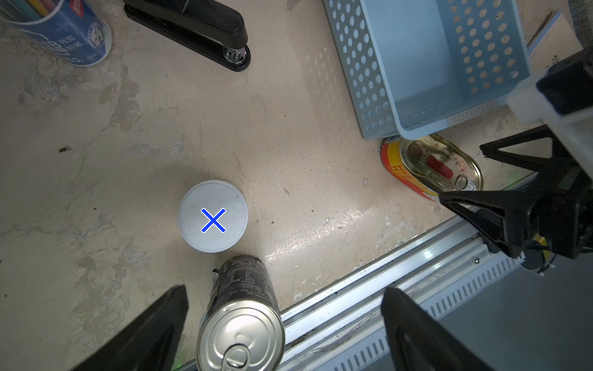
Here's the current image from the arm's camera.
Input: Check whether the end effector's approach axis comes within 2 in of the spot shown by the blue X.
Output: No.
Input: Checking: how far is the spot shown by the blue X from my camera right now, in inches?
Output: 7.8 in.
